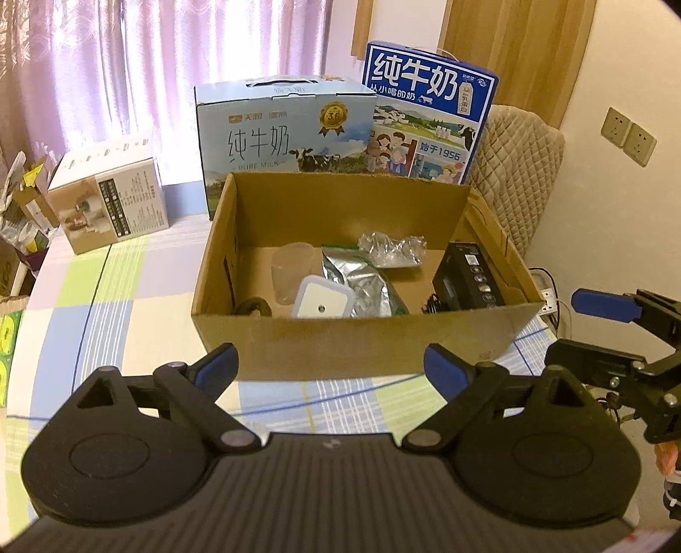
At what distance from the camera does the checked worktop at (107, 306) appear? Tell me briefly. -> Roughly 34.8 cm from the viewpoint.
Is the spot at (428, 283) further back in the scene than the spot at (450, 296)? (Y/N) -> Y.
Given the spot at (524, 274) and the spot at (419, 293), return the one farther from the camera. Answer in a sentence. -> The spot at (419, 293) is deeper.
